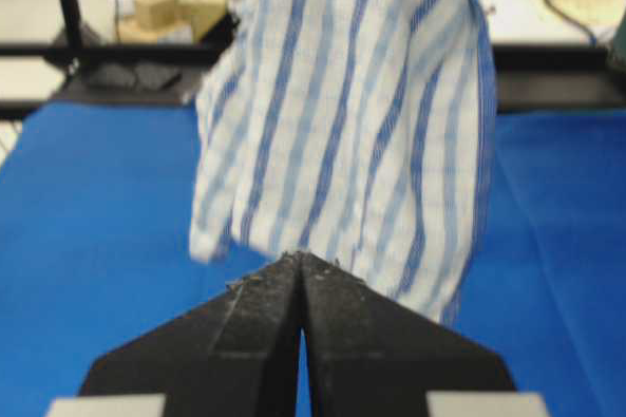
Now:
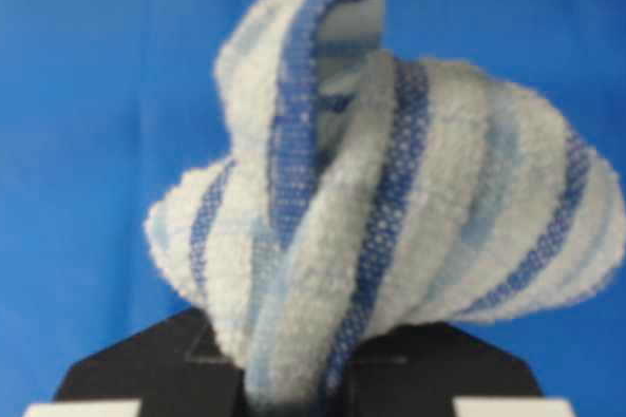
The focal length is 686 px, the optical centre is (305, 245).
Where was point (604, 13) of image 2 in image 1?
[529, 199]
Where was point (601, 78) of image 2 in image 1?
[526, 233]
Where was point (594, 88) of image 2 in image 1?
[522, 238]
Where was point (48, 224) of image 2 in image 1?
[140, 294]
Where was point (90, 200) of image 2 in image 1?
[170, 282]
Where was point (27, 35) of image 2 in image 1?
[134, 194]
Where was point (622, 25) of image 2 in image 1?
[542, 206]
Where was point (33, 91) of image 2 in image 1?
[135, 223]
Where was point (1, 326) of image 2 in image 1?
[102, 348]
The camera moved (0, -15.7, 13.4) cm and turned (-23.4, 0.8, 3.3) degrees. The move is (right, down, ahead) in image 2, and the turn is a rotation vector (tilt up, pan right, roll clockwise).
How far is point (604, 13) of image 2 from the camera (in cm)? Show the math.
Match in image 1: (529, 199)
Lens distortion: small
Without the rotation = (529, 199) rotated by (23.4, -0.8, -3.3) degrees = (534, -122)
Parallax in y = -122 - 13 = -135 px
Pixels from centre = -122 - 245 = -367 px
Depth = (focal length · move down - pixels from centre · move ahead) / parallax = (686 · (-15.7) - (-367) · 13.4) / (-135) = (-10770.2 - (-4917.8)) / (-135) = -5852.4 / (-135) = 43.4 cm
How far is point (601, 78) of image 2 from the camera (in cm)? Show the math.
Match in image 1: (526, 233)
Lens distortion: small
Without the rotation = (526, 233) rotated by (23.4, -0.8, -3.3) degrees = (527, -80)
Parallax in y = -80 - 78 = -158 px
Pixels from centre = -80 - 245 = -325 px
Depth = (focal length · move down - pixels from centre · move ahead) / parallax = (686 · (-15.7) - (-325) · 13.4) / (-158) = (-10770.2 - (-4355)) / (-158) = -6415.2 / (-158) = 40.6 cm
